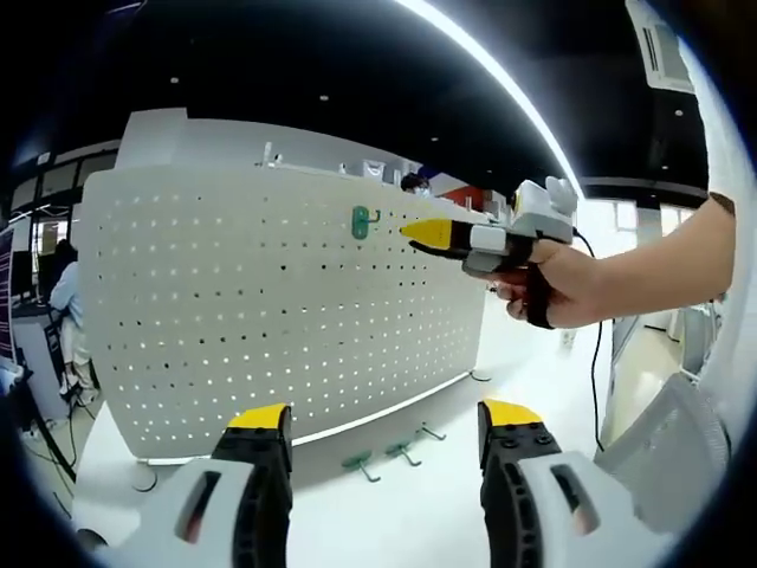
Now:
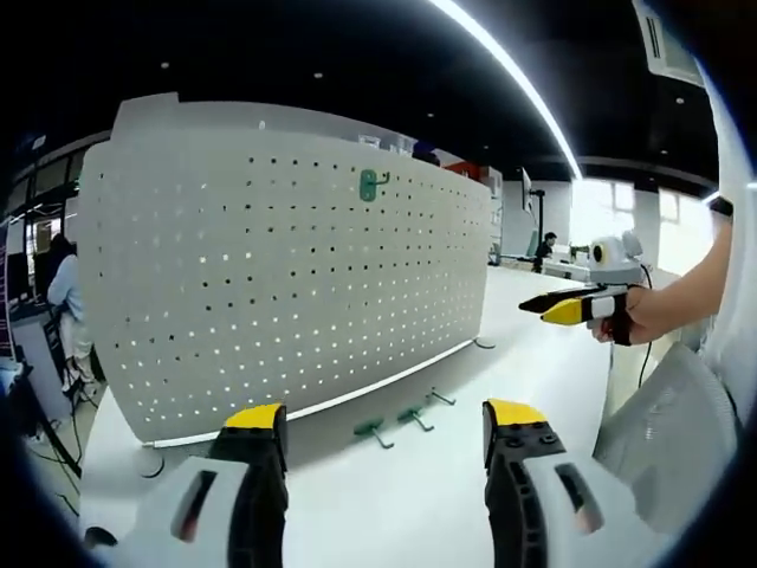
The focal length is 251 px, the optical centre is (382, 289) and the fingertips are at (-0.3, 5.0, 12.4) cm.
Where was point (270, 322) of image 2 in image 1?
[261, 357]
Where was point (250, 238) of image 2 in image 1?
[245, 275]
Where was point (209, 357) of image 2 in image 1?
[203, 387]
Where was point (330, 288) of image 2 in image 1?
[322, 324]
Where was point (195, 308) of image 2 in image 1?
[190, 340]
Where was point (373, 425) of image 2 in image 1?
[361, 458]
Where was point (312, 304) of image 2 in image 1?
[304, 340]
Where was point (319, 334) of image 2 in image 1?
[310, 369]
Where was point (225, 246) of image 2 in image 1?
[221, 282]
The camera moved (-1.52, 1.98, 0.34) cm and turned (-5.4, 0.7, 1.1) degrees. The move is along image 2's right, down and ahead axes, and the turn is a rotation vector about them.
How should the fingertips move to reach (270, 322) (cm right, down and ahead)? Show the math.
In image 1: (261, 357)
Lens distortion: too large to triangulate
Depth by eye: about 26.8 cm
Right of the camera: about -13.0 cm
Down from the camera: about 3.8 cm
Offset = (right, down, depth) - fingertips = (-13.0, 3.8, 26.8) - (-0.3, 5.0, 12.4) = (-12.7, -1.2, 14.4) cm
Is that point where the fingertips would close? no
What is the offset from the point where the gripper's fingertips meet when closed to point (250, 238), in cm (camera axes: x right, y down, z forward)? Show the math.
In image 1: (245, 275)
Lens distortion: too large to triangulate
Depth by eye: about 23.5 cm
Right of the camera: about -14.0 cm
Down from the camera: about -5.4 cm
Offset = (right, down, depth) - fingertips = (-14.0, -5.4, 23.5) - (-0.3, 5.0, 12.4) = (-13.7, -10.4, 11.1) cm
Is that point where the fingertips would close? no
